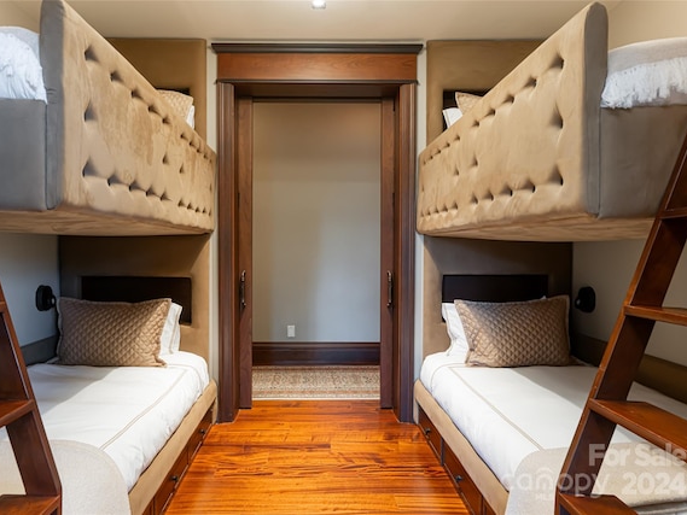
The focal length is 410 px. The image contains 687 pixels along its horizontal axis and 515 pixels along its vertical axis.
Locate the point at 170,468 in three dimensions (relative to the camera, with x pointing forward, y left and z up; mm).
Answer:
(1625, 703, -859)

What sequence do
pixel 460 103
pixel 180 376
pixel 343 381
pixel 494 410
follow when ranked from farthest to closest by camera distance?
pixel 343 381 → pixel 460 103 → pixel 180 376 → pixel 494 410

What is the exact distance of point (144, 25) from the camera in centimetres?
233

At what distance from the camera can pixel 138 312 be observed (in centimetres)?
221

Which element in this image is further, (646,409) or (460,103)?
(460,103)

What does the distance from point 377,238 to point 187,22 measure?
2328 millimetres

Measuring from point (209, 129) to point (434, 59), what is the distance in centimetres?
147

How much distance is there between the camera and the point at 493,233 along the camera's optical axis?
1.90 meters

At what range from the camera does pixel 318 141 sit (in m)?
3.86

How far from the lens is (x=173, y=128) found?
1751 mm

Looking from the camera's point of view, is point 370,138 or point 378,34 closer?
point 378,34

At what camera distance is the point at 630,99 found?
1010 mm

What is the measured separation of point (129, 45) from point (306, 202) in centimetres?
188

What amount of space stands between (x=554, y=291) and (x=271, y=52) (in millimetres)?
2320

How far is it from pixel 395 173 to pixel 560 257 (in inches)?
46.1

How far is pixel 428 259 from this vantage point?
8.48ft

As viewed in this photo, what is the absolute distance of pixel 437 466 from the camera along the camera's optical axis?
2.08 metres

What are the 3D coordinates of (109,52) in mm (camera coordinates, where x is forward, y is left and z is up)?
(1165, 688, 602)

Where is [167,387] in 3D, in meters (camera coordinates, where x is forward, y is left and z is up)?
(1.84, 0.81, -0.60)

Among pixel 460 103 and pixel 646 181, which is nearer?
pixel 646 181

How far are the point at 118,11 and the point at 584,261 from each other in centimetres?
305

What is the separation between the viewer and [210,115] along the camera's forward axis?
2.53m

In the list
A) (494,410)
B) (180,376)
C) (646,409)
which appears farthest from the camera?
(180,376)
